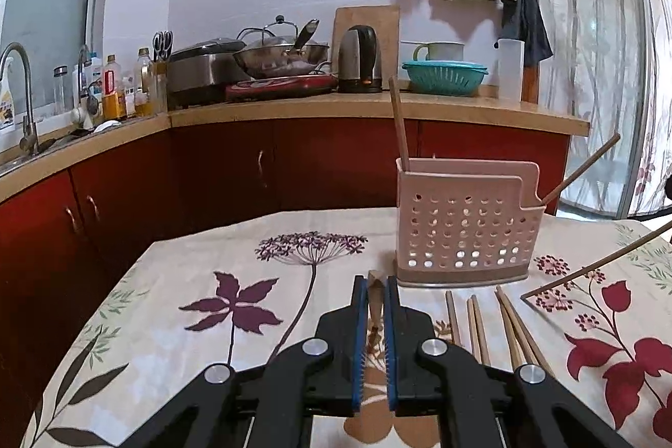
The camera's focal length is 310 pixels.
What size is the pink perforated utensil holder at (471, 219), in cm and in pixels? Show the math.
Physical size ≈ 15.8 cm
Edges: (470, 160), (470, 285)
Size in the image = 285 - 160 = 125 px
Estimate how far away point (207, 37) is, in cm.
118.3
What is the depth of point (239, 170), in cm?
80.2
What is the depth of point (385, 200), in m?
0.773
